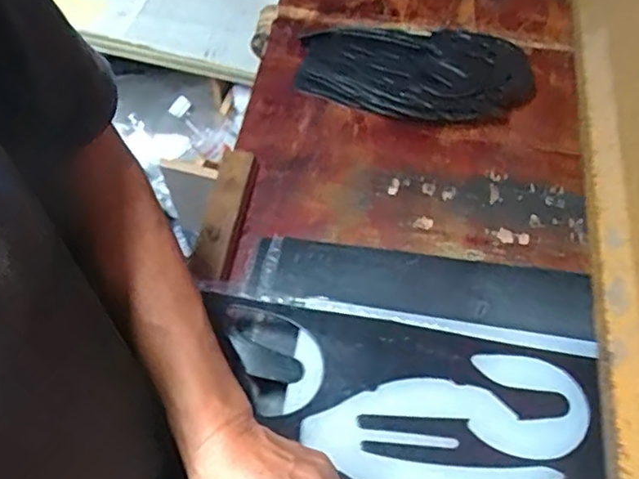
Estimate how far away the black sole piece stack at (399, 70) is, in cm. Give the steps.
Edges: (295, 74), (534, 79)
Physical span ≈ 28.4 cm
Span in the image = sqrt((534 - 295)^2 + (79 - 74)^2) = 239 px
Focal length ≈ 630 px
Depth = focal length * physical span / span in the image = 630 * 28.4 / 239 = 74.9 cm
